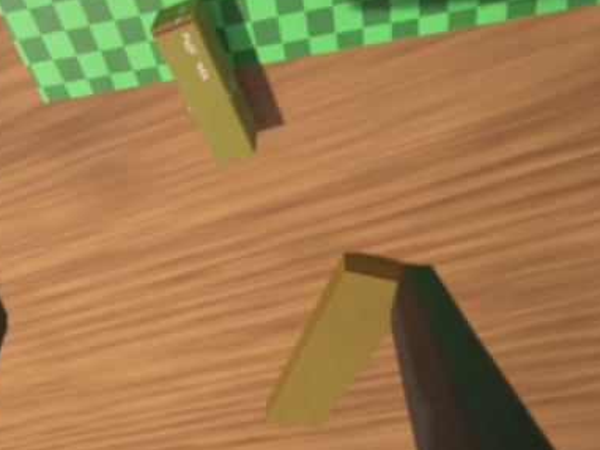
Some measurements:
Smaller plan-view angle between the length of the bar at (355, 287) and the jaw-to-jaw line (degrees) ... 76
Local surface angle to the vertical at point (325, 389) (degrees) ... 90
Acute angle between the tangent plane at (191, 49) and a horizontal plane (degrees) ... 0
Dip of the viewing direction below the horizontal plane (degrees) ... 49
